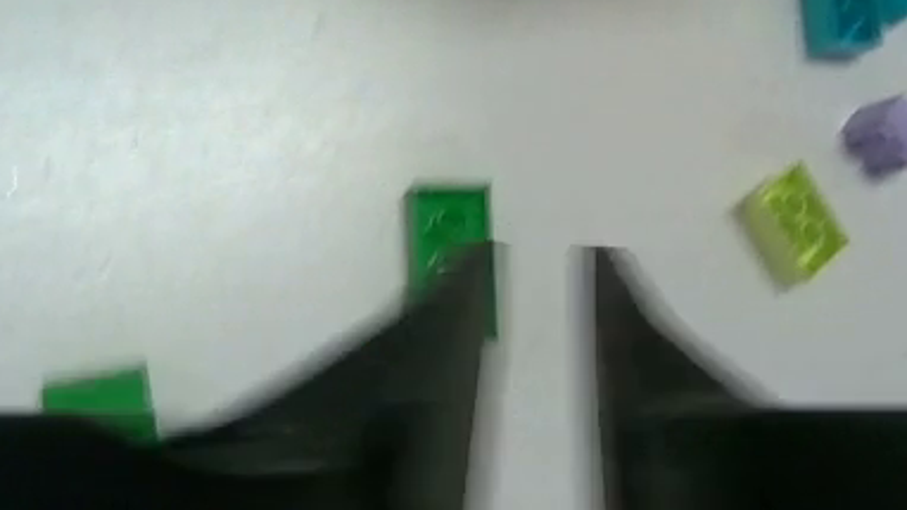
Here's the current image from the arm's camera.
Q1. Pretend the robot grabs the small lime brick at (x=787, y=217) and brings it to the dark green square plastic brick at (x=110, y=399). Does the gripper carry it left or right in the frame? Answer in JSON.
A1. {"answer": "left"}

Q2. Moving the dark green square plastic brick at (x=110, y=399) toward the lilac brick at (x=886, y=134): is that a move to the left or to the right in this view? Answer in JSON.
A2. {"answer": "right"}

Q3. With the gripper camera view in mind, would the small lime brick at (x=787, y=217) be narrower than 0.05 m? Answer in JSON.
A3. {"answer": true}

